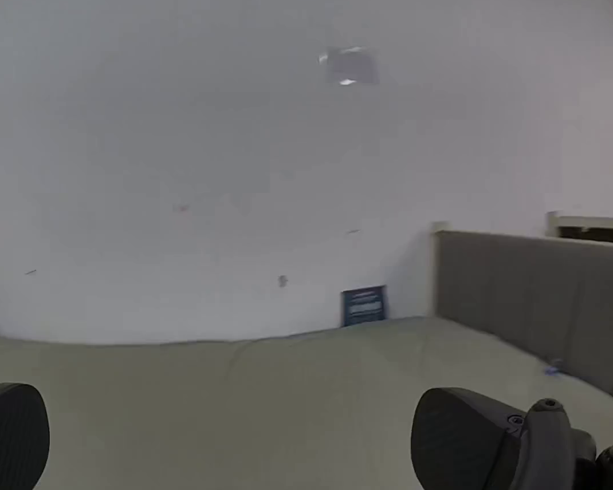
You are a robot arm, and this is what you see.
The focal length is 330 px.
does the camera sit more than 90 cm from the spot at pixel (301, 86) Yes
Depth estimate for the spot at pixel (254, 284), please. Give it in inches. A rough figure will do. 44 in
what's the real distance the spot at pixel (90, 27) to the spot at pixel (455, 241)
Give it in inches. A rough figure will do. 61 in
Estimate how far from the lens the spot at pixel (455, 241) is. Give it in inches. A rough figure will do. 40 in
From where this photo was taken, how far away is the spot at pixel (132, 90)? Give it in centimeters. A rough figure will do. 96 cm
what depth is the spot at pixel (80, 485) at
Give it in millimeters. 351 mm
